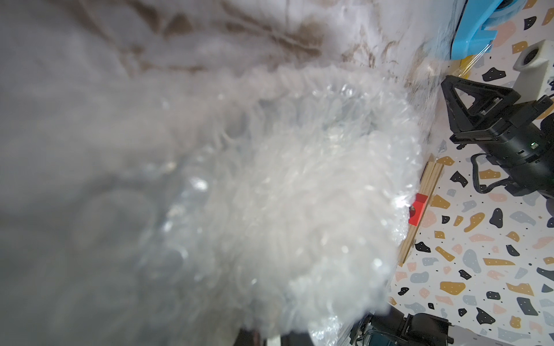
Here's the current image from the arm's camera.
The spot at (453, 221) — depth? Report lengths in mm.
About 586 mm from the camera.
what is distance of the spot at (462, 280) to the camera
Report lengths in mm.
It's 587 mm away.
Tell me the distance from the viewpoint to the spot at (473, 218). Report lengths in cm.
55.8 cm or so.
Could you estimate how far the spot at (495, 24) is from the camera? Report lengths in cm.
Depth: 25.7 cm.
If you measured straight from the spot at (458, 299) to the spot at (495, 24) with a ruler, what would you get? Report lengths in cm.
approx 69.8 cm
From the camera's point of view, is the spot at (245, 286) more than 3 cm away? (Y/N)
Y
